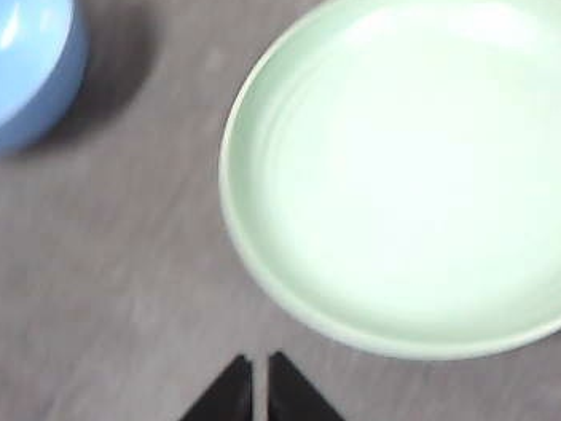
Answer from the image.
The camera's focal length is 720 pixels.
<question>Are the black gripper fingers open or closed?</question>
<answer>The gripper looks almost closed, with only a narrow gap between its fingertips.</answer>
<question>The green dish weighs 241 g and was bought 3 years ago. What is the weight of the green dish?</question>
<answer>The green dish weighs 241 g.</answer>
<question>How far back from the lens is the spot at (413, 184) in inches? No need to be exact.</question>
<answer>14 in</answer>
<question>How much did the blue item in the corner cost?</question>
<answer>The photo can't tell us what the blue item cost.</answer>
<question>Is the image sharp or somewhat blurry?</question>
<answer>Somewhat blurry</answer>
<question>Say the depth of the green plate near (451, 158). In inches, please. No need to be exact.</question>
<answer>14 in</answer>
